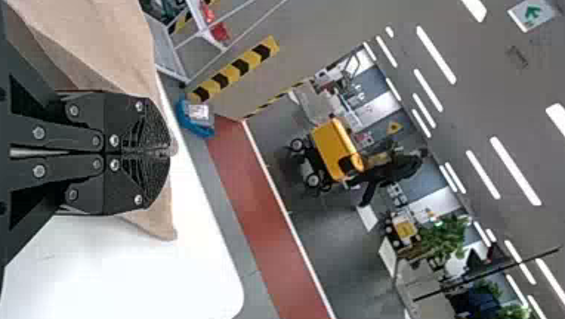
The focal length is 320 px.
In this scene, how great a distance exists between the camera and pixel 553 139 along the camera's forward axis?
364.5 centimetres

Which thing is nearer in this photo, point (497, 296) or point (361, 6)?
point (361, 6)

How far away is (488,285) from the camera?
1152.5 centimetres

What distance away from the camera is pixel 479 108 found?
541.6cm

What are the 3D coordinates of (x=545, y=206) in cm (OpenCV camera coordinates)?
(410.1, 72.7, 504.6)

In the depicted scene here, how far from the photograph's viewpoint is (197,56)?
95.15 inches

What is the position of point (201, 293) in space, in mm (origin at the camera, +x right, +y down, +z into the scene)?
(-107, 177, 426)

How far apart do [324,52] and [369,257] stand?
3.905 m

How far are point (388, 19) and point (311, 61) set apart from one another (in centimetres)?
70.4

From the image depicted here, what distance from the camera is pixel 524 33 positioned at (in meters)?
3.017

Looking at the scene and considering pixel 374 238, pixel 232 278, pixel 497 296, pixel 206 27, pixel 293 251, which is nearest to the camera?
pixel 232 278

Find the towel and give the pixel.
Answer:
[101,34]

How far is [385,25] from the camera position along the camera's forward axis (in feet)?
8.737

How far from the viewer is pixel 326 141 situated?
4.135 metres

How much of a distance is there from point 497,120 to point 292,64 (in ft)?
13.236

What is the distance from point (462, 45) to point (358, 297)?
3.802 metres

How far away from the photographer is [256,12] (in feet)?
7.500

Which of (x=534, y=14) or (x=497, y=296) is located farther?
(x=497, y=296)
